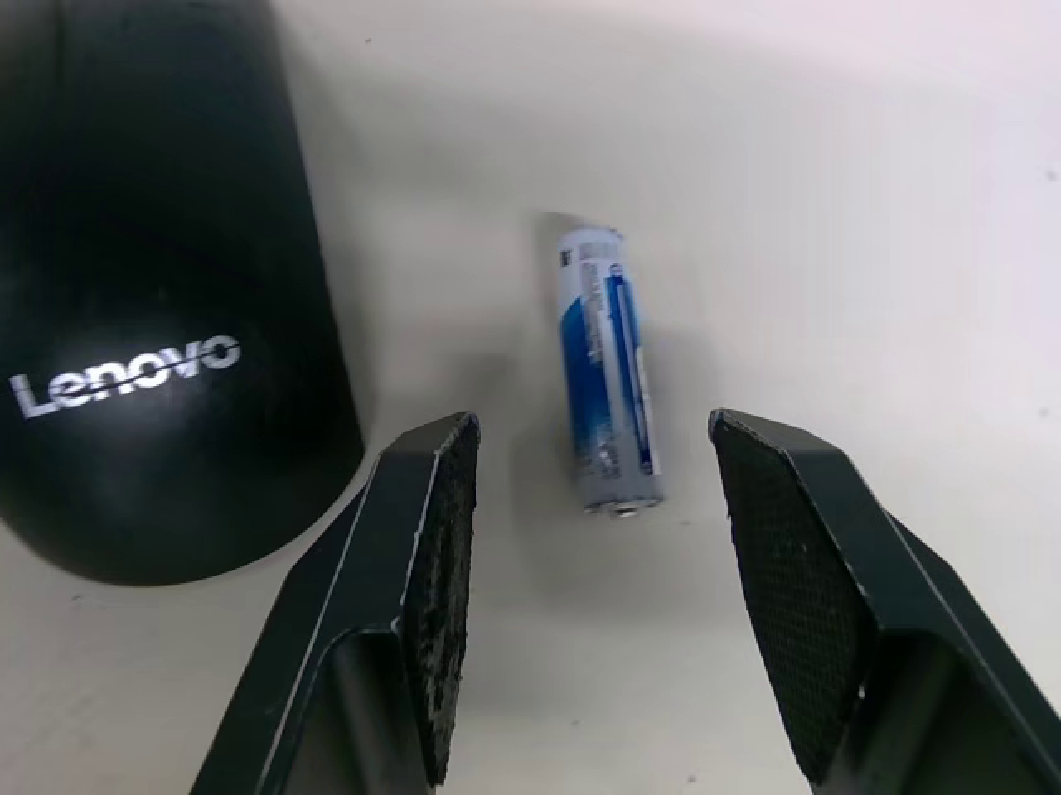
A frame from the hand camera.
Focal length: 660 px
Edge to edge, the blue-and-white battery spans 0.5in.
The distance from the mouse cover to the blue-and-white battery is 2.8in.
